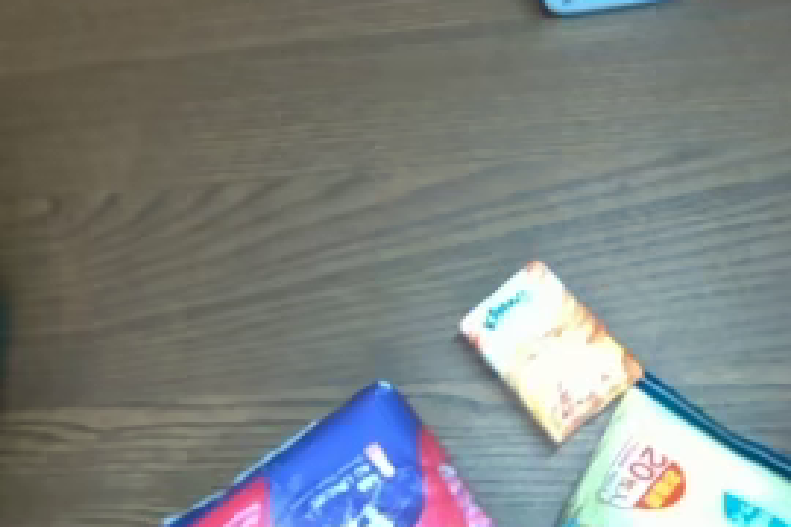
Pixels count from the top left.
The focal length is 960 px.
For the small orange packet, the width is 52 millimeters.
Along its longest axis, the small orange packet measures 74 millimeters.
